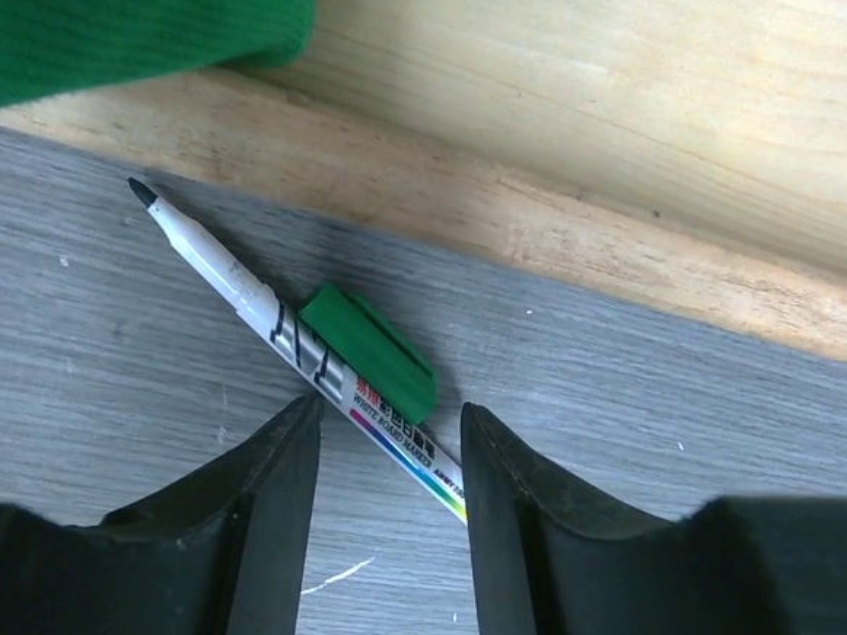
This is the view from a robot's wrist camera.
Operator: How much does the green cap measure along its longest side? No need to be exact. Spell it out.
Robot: four centimetres
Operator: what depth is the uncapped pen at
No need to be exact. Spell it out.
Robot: thirteen centimetres
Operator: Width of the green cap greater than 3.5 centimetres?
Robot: no
